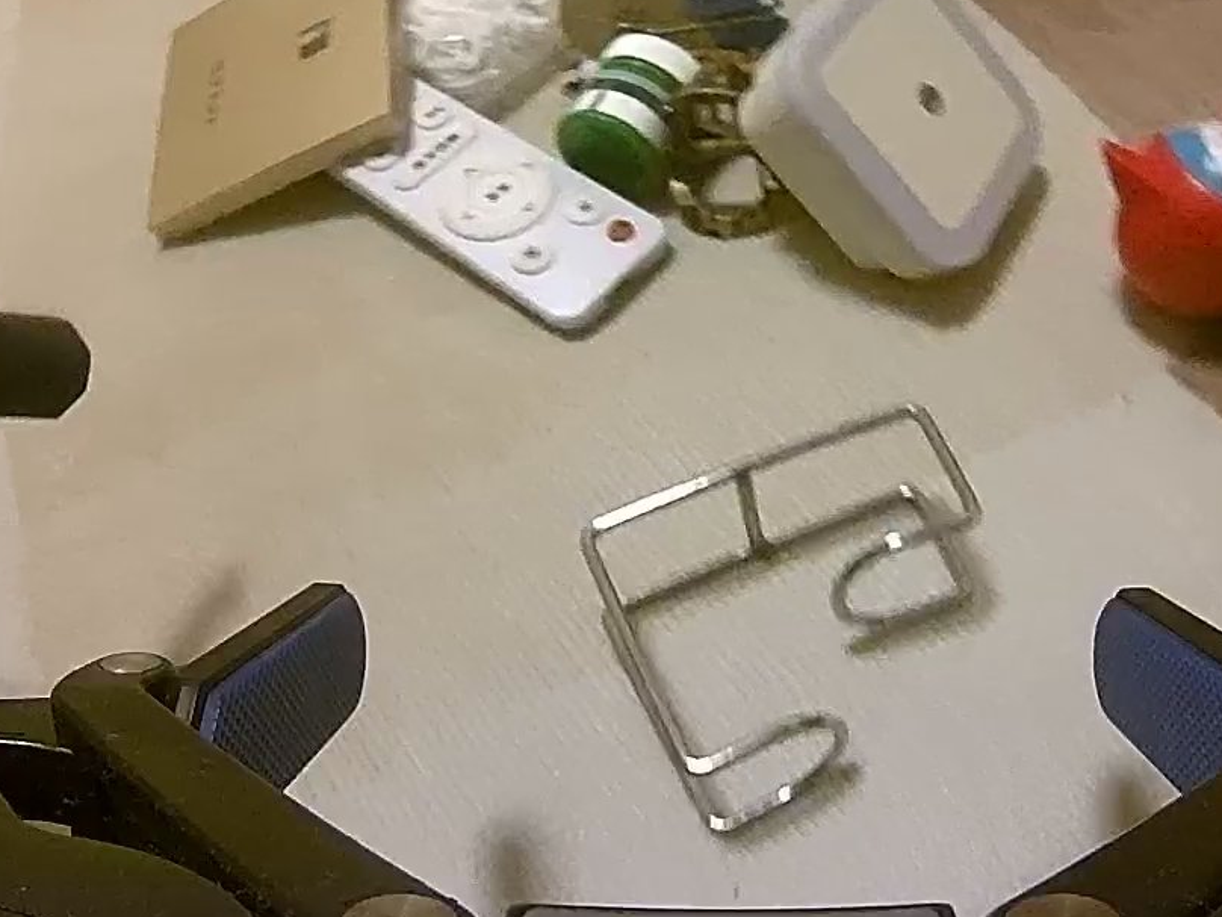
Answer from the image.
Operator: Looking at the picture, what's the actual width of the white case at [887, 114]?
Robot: 6.8 cm.
